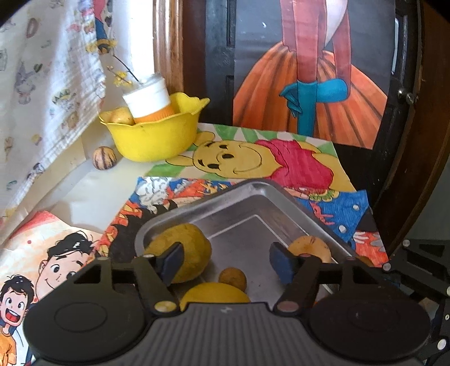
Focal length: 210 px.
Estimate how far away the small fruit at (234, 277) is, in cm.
19.5
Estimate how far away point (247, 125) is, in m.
0.730
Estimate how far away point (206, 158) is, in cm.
40.5
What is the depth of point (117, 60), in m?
0.331
